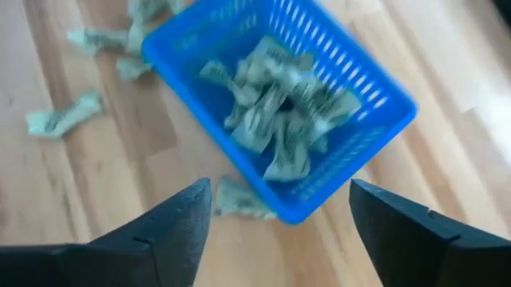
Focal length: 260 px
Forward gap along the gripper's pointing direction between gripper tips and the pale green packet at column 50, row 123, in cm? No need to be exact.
That'd be 10 cm.
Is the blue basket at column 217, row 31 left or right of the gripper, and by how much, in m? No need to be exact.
Roughly 0.04 m left for the blue basket at column 217, row 31.
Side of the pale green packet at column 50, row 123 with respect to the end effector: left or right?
Left, as far as I can tell.
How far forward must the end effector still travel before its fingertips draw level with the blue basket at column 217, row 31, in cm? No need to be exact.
About 12 cm, forward only.
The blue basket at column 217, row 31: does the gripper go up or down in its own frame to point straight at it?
In the end effector's frame, the vertical direction toward the blue basket at column 217, row 31 is up.
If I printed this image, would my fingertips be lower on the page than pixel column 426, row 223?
No.
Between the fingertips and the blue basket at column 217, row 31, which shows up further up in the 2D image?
In the 2D image, the blue basket at column 217, row 31 appears further up.
